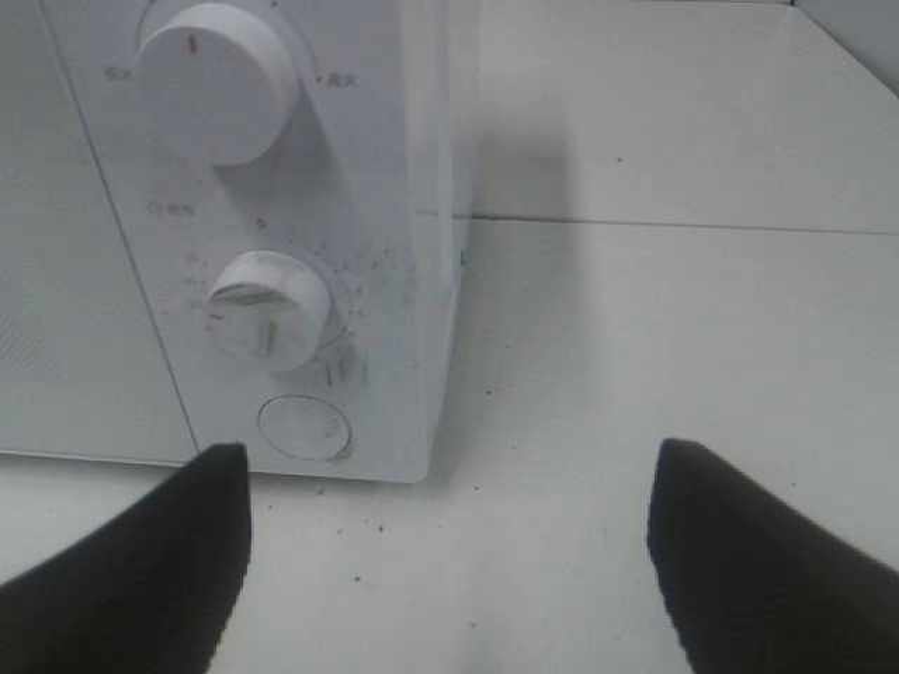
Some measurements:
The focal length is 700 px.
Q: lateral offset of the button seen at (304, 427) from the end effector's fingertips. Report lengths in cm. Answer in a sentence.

The left/right gap between the gripper fingers and the button seen at (304, 427) measures 5.3 cm left.

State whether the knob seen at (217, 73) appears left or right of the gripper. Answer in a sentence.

To bring the tool in line with the knob seen at (217, 73), nudge it left.

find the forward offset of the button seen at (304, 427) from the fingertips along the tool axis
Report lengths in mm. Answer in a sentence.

Projected onto the approach axis, the distance from the fingertips to the button seen at (304, 427) comes to 136 mm.

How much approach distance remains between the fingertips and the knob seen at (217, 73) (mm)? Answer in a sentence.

Ignoring sideways offset, the knob seen at (217, 73) is ahead of the fingertips along the gripper's axis by 81 mm.

